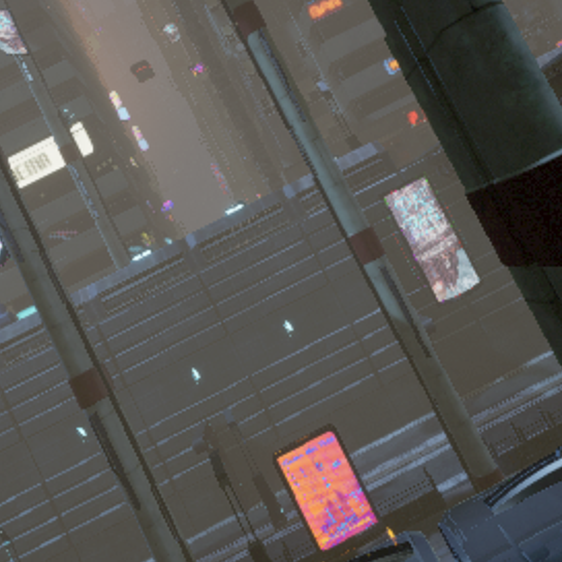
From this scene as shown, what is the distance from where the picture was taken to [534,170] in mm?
7071

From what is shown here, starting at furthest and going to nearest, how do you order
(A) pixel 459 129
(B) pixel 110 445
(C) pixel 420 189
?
(C) pixel 420 189 > (B) pixel 110 445 > (A) pixel 459 129

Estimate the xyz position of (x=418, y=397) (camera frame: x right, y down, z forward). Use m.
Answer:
(7.13, 5.86, 35.83)

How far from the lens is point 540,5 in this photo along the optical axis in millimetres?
47918

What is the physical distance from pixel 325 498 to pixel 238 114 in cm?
2812

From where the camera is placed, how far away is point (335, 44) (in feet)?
146

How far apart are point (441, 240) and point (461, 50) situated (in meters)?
29.3

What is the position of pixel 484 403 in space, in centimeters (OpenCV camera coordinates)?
(973, 568, 3308)

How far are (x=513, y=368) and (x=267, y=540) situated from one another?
50.8 ft

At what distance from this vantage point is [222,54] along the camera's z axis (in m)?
49.1

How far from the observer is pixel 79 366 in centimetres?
2239

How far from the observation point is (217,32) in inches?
1787

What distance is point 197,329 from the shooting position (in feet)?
115

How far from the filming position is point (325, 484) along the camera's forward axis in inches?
1310

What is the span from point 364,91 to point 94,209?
2021 centimetres

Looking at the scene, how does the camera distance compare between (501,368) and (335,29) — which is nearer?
(501,368)

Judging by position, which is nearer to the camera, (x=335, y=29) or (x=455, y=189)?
(x=455, y=189)

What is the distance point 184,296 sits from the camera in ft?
115

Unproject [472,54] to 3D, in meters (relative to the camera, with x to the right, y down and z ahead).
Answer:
(2.07, -2.49, 7.05)

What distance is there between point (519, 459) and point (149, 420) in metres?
18.7

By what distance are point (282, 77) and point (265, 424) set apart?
64.0ft

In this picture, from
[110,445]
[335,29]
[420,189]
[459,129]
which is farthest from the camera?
[335,29]
